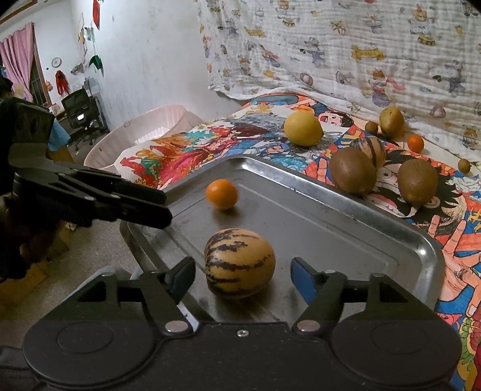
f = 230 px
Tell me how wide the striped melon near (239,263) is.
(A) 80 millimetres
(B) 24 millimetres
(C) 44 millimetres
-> (C) 44 millimetres
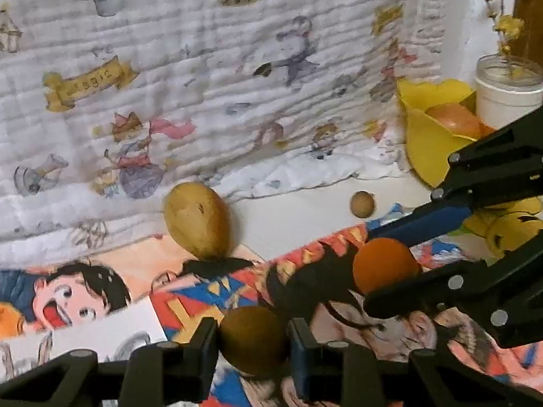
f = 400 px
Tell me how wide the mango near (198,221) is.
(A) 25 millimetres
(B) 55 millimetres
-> (B) 55 millimetres
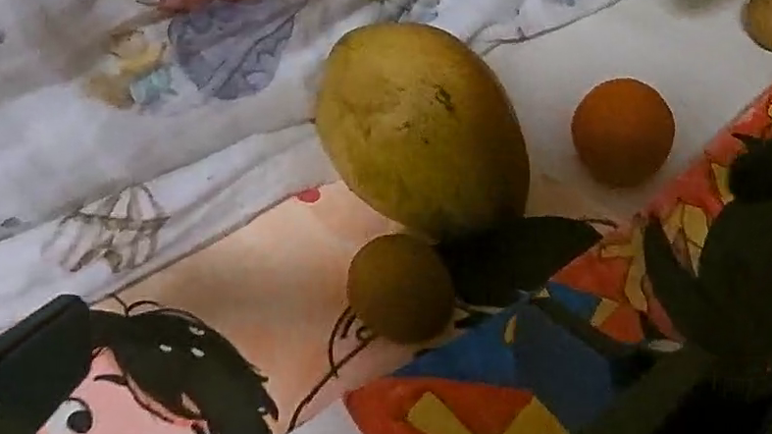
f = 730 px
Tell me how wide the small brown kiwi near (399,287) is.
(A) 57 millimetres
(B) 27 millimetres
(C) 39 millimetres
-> (B) 27 millimetres
